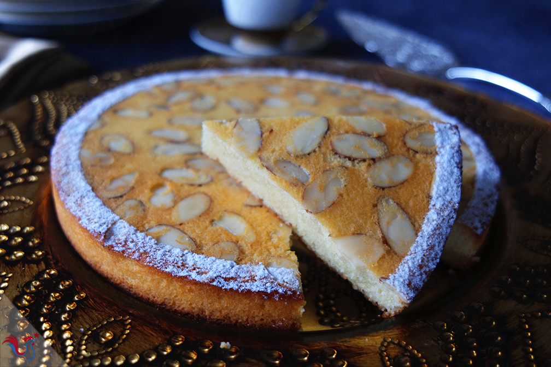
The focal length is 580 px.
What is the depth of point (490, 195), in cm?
28.2
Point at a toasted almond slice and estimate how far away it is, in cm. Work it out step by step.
Pixel: (396, 225)
Endpoints: (382, 196), (407, 253)
Apparent size = sqrt((407 - 382)^2 + (253 - 196)^2) = 62 px
Actual size: about 2.6 cm
Distance = focal length * actual size / apparent size = 580 * 2.6 / 62 = 24.3 cm
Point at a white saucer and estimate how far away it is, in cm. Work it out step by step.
Pixel: (256, 40)
Endpoints: (189, 35), (325, 43)
Apparent size = sqrt((325 - 189)^2 + (43 - 35)^2) = 136 px
Actual size: about 11.1 cm
Distance = focal length * actual size / apparent size = 580 * 11.1 / 136 = 47.3 cm
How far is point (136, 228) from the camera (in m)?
0.250
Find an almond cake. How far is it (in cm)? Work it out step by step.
Pixel: (196, 201)
Endpoints: (57, 204), (490, 161)
Apparent size = sqrt((490 - 57)^2 + (204 - 161)^2) = 435 px
Actual size: about 20.2 cm
Distance = focal length * actual size / apparent size = 580 * 20.2 / 435 = 26.9 cm
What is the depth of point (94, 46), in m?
0.474
